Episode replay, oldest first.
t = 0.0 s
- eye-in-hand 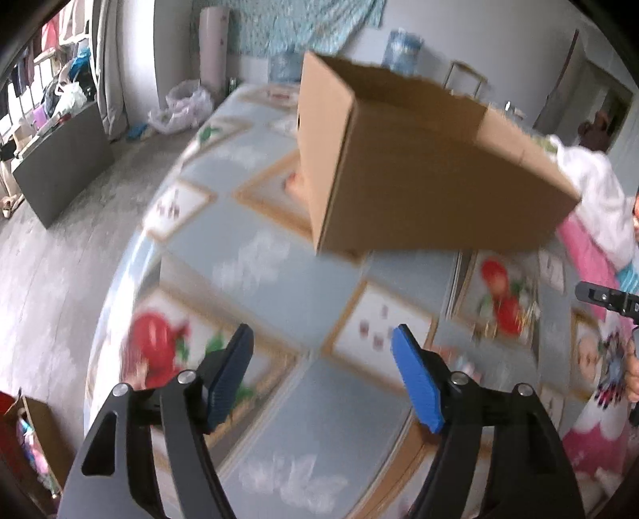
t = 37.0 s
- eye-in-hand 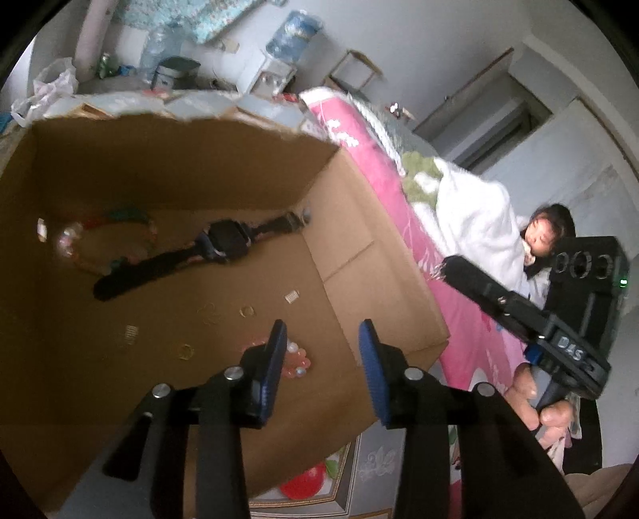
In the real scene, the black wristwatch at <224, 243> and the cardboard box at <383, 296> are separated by 160 mm, point to point.
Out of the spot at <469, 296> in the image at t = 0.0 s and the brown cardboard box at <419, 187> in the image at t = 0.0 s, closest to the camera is the brown cardboard box at <419, 187> in the image at t = 0.0 s.
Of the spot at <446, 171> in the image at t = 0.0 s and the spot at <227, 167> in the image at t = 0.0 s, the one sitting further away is the spot at <227, 167> in the image at t = 0.0 s.
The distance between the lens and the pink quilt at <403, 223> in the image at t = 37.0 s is 438 mm.
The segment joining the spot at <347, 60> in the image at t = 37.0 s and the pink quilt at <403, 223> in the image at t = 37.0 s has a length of 1863 mm.
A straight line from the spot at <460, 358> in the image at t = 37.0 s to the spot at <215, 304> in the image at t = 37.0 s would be 374 mm long.
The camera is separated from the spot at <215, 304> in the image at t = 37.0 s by 201 mm.
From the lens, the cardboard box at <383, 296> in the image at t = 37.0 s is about 227 mm away.
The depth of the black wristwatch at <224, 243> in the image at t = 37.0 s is 222 mm.
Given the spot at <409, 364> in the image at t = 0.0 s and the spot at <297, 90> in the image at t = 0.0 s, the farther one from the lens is the spot at <297, 90> in the image at t = 0.0 s.
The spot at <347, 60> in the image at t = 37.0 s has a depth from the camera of 1423 mm.
